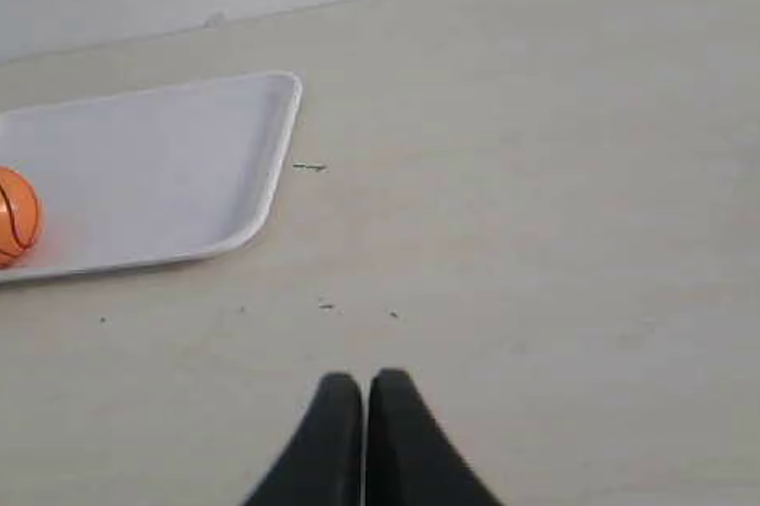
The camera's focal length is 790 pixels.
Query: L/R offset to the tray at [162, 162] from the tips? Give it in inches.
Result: 5.0 to the left
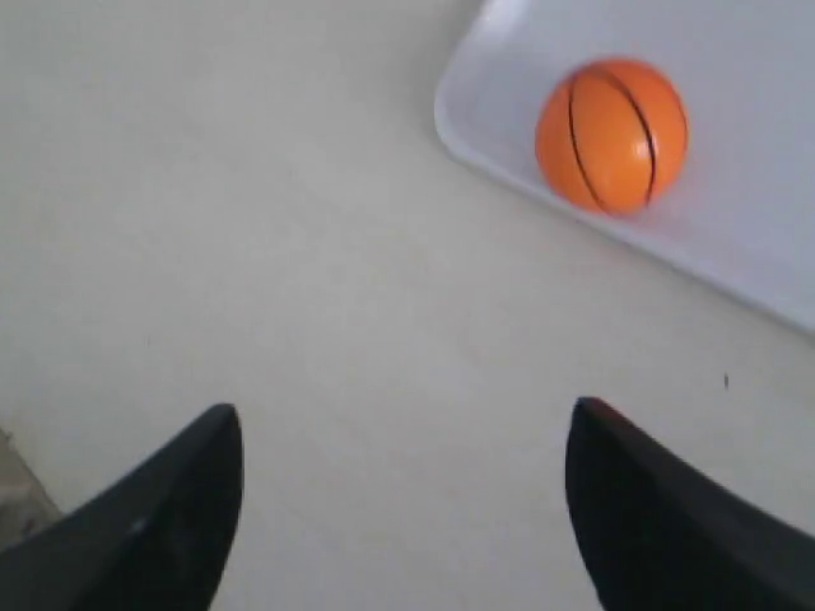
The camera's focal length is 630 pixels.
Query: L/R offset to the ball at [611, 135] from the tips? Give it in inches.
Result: 3.1 to the right
